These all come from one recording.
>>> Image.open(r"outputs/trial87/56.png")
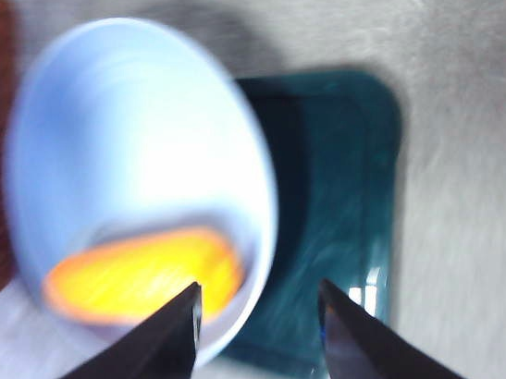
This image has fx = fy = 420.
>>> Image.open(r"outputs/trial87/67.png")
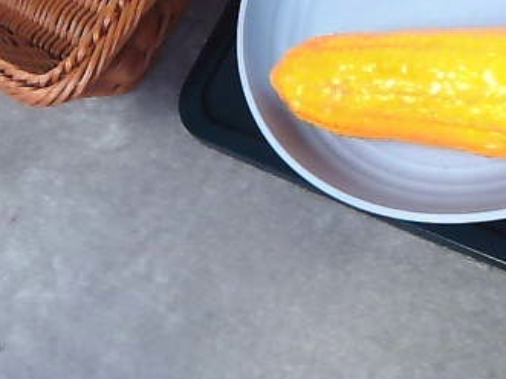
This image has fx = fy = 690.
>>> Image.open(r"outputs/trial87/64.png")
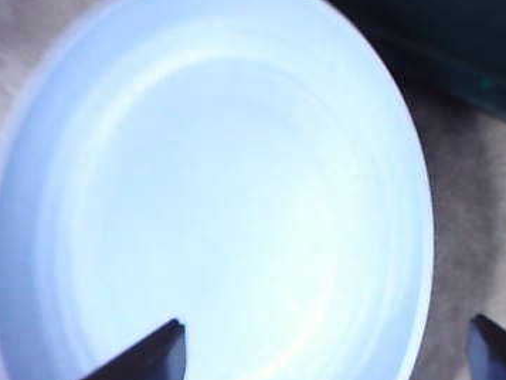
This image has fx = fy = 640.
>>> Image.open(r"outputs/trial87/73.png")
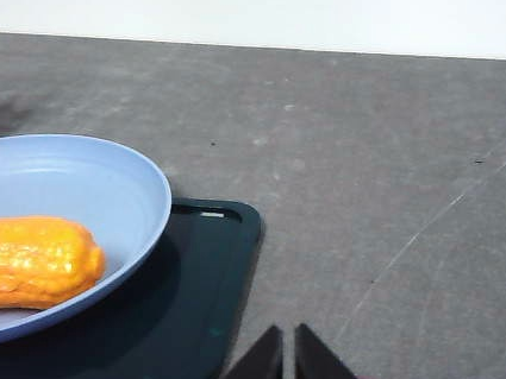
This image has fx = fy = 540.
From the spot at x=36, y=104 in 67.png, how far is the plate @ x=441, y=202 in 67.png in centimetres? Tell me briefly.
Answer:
Somewhere around 18.1 centimetres.
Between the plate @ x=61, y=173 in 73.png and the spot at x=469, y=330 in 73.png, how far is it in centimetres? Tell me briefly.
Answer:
Around 29.0 centimetres.
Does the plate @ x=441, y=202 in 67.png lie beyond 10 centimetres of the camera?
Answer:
yes
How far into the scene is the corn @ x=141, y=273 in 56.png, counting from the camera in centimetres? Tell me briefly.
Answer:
Maybe 20.5 centimetres.
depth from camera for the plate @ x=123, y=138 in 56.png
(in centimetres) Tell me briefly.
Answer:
Close to 25.9 centimetres.
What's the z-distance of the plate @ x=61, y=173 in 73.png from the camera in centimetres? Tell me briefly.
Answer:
Roughly 39.3 centimetres from the viewpoint.
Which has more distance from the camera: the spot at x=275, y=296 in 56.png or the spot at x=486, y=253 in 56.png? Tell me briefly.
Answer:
I think the spot at x=275, y=296 in 56.png.
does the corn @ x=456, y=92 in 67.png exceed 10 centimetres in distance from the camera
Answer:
yes
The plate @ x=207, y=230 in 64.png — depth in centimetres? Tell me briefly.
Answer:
It's about 25.0 centimetres away.
